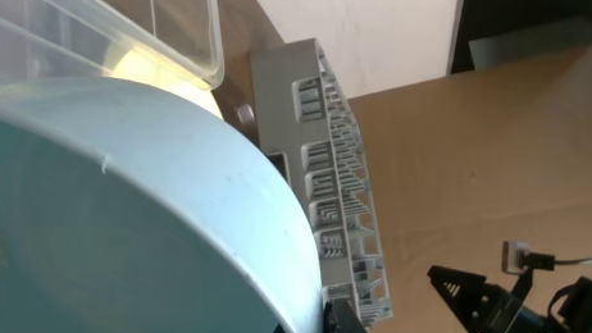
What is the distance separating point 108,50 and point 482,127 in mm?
1094

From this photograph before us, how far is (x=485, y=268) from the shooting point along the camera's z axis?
1033mm

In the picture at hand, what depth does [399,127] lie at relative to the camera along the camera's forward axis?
1.157 meters

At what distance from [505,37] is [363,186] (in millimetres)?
567

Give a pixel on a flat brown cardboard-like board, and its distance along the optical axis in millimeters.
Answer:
[505, 159], 1066 millimeters

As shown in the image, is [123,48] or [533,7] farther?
[533,7]

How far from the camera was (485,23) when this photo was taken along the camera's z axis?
96.3 centimetres

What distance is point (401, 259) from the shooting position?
42.72 inches

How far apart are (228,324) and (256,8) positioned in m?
0.667

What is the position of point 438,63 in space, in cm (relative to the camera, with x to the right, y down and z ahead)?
(37.8, -27.2, 108.5)

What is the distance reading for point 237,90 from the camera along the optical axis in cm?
51.3

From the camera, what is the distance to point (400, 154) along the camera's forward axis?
44.93 inches

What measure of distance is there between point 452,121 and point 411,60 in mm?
213

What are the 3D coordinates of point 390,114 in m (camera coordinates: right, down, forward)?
(0.267, -0.147, 1.171)

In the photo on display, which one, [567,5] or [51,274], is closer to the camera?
[51,274]

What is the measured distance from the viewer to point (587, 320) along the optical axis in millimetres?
470

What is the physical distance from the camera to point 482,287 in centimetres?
47.5

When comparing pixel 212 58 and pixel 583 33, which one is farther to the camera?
pixel 583 33
